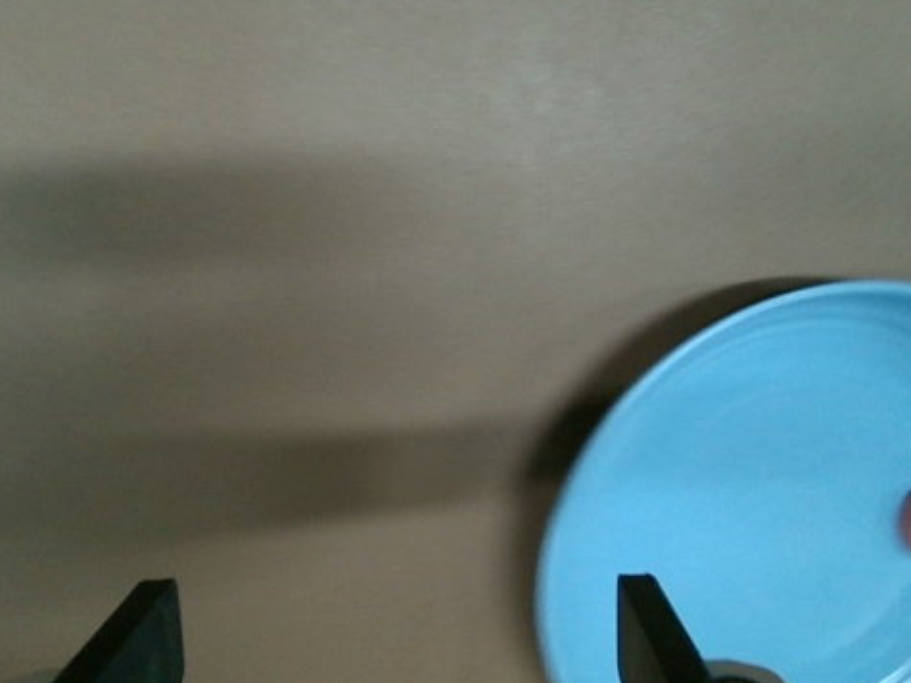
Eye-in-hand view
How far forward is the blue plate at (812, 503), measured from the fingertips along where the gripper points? About 9.9 centimetres.
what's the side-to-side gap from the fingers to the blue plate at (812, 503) I'd say 14.3 centimetres right.
